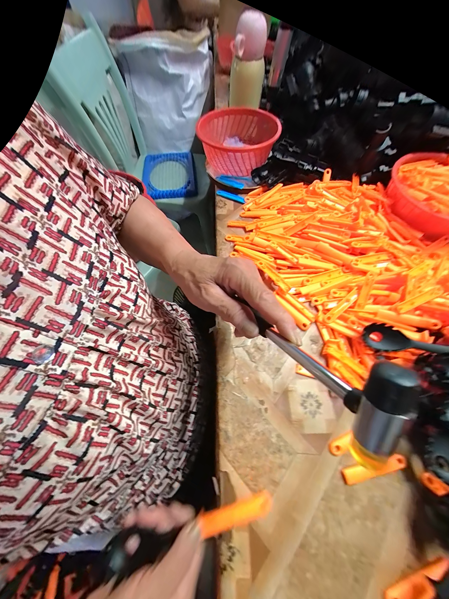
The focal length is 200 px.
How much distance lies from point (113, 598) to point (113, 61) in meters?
1.402

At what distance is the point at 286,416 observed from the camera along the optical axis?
0.255 meters

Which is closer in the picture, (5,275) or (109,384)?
(5,275)

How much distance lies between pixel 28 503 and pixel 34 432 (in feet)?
0.161

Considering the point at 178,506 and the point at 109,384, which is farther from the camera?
the point at 178,506

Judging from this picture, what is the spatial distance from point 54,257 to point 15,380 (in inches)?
3.69

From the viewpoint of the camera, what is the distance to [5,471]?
12.5 cm

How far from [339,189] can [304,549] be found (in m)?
0.550

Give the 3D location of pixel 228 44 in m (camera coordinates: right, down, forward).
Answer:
(0.015, -1.034, 0.805)

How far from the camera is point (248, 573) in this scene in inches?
7.63

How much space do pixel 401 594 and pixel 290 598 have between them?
103mm

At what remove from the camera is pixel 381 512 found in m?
0.216

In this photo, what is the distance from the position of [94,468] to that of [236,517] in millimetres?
155

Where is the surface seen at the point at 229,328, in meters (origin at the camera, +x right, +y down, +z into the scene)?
(0.008, 0.045, 0.308)

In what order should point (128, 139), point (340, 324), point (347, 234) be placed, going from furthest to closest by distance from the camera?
point (128, 139) → point (347, 234) → point (340, 324)

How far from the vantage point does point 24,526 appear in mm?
139

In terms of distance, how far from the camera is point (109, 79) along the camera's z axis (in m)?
0.797

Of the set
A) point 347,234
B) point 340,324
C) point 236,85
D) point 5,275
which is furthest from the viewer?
point 236,85

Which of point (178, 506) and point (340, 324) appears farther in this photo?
point (340, 324)

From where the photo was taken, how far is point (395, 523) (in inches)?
8.33

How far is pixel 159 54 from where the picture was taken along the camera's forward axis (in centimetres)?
80.1

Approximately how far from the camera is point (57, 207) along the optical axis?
17.4cm

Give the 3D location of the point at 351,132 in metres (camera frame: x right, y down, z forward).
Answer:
(0.276, -0.361, 0.430)
